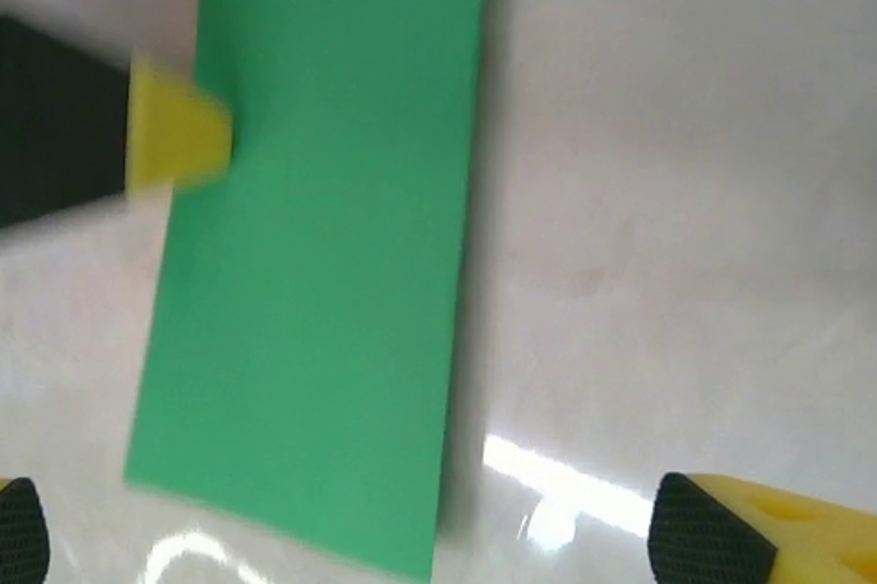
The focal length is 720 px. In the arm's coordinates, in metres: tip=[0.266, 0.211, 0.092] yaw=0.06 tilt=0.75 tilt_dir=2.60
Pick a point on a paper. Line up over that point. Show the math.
Paper: pixel (326, 258)
Going straight down, the gripper lands at: (574, 378)
Offset right in the picture ≈ -0.067 m
Offset up in the picture ≈ 0.024 m
Picture right, in the arm's axes = (cos(yaw), sin(yaw)) = (cos(0.06), sin(0.06)) = (0.998, 0.060)
Picture up, in the arm's axes = (-sin(yaw), cos(yaw)) = (-0.060, 0.998)
Move = offset right × picture right + offset up × picture up = -0.067 × (0.998, 0.060) + 0.024 × (-0.060, 0.998) = (-0.068, 0.020) m
Goal = tip + move = (0.266, 0.211) + (-0.068, 0.020) = (0.198, 0.231) m
Distance to move = √((-0.068)² + 0.020²) = 0.071 m
Lined up to begin with (within 0.02 m)? 0.071 ≥ 0.02, so no
